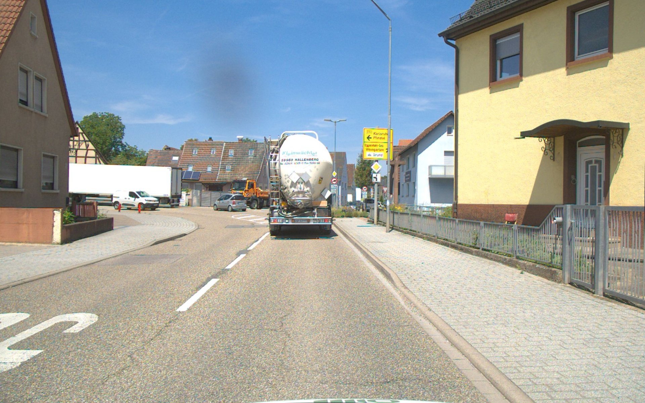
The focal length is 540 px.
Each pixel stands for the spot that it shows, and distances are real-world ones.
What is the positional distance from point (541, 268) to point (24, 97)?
18150 mm

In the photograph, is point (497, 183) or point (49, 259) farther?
point (497, 183)

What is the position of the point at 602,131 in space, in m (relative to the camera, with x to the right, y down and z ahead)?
(7.00, -1.62, 13.83)

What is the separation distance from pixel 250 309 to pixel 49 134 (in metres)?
17.4

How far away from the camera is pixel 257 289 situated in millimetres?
9296

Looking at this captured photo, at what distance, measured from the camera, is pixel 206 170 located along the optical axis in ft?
233

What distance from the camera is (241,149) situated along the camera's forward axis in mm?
73316

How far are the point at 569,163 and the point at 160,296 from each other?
447 inches

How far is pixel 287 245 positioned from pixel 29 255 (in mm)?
7445

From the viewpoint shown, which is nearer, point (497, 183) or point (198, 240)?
point (497, 183)

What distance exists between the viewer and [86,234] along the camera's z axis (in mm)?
18798

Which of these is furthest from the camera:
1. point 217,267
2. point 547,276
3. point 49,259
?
point 49,259

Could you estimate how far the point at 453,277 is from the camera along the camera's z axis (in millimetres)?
9789

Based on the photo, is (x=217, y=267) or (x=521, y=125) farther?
(x=521, y=125)

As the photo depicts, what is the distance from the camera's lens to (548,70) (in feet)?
50.6

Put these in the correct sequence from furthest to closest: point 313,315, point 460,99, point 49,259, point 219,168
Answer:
point 219,168
point 460,99
point 49,259
point 313,315

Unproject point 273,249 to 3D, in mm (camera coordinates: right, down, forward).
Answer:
(-1637, 1479, 16495)

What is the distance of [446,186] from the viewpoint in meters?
48.0

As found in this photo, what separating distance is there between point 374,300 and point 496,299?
1785mm

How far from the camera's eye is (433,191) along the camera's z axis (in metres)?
48.0

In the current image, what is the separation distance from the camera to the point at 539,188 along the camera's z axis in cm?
1569

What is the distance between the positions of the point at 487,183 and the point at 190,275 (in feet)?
34.3

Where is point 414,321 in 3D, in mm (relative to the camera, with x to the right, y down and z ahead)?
(1089, 1467, 6783)
